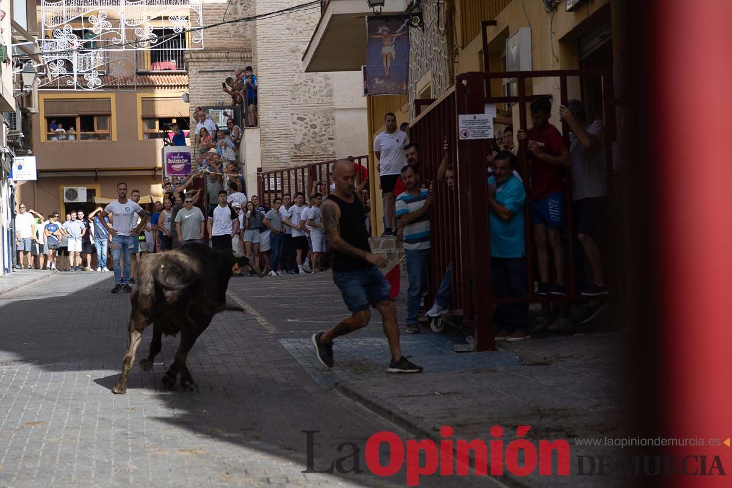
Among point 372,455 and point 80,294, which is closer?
point 372,455

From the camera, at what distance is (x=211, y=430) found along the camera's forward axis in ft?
20.4

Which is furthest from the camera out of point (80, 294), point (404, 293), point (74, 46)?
point (74, 46)

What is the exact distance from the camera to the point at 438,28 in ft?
59.5

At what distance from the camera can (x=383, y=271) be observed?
43.0 feet

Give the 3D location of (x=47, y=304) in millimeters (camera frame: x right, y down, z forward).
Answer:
(-5494, 1036, 17641)

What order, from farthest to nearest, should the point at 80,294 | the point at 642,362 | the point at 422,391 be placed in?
the point at 80,294
the point at 422,391
the point at 642,362

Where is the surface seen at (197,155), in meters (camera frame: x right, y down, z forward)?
(-5.84, -3.08, 35.56)

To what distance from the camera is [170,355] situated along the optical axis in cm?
992

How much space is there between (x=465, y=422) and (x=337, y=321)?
21.1 ft

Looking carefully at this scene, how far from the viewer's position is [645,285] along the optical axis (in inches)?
45.8

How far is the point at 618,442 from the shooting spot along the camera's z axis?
4.66 feet

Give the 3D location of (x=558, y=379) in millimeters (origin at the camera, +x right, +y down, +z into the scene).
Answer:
(1365, 963, 7258)

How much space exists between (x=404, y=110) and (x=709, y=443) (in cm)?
2190

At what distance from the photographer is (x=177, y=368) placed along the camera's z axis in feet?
25.6

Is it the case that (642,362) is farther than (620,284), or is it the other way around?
(620,284)

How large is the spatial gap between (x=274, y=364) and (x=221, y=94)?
34936 mm

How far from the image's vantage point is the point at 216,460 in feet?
17.4

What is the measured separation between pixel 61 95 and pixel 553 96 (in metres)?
47.9

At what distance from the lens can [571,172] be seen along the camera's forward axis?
370 inches

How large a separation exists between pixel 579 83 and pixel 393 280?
3120mm

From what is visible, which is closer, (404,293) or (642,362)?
(642,362)

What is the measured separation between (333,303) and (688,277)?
14079 millimetres
